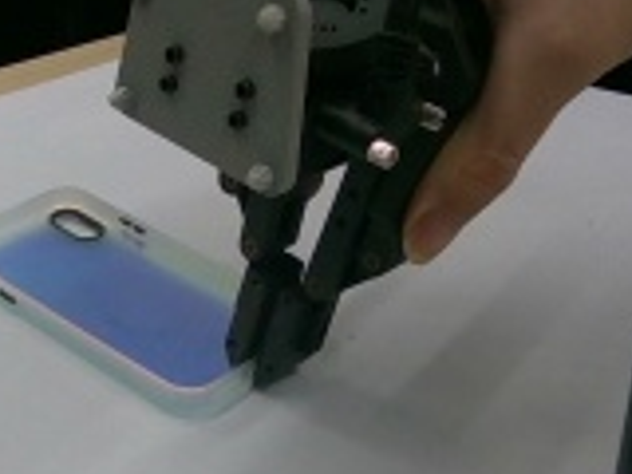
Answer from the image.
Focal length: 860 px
Estimate how far the spot at pixel 345,325 lies from the spot at pixel 365,77 in the physical scene. In cm, please. No need to be exact. Reply in plain English.
In the real scene, the spot at pixel 365,77 and the spot at pixel 345,325 are separated by 15 cm, point to point.

Taking the spot at pixel 365,77 as the closer one, how much farther is the spot at pixel 554,163, in cm? No need to be exact. Reply in plain English.
Along the optical axis, the spot at pixel 554,163 lies beyond the spot at pixel 365,77 by 30 cm.

Find the depth of the spot at pixel 345,325. In cm, please. No need to be exact. Reply in plain English.
The camera sees the spot at pixel 345,325 at a depth of 34 cm.

Could you estimate how far the spot at pixel 317,448 is from the camera, in cm? No need to be exact. Reply in plain English.
The spot at pixel 317,448 appears at a camera distance of 28 cm.

Roughly how much farther back than the spot at pixel 302,159 is the spot at pixel 219,345, in cm? No need to be exact. Reply in plain English.
The spot at pixel 219,345 is farther from the camera than the spot at pixel 302,159 by 8 cm.

Please tell me the depth of the spot at pixel 361,333 as seen from the camera. In cm, please. No need to be exact. Reply in plain English.
The spot at pixel 361,333 appears at a camera distance of 34 cm.

How long would a straight line from the spot at pixel 219,345 to the spot at pixel 302,159 be, in cm? No need to be exact. Reply in plain English.
Taking depth into account, the spot at pixel 219,345 and the spot at pixel 302,159 are 11 cm apart.

Distance, the spot at pixel 317,448 to the spot at pixel 361,333, in cm? No need to be exact. Reply in plain English.
The distance from the spot at pixel 317,448 to the spot at pixel 361,333 is 7 cm.

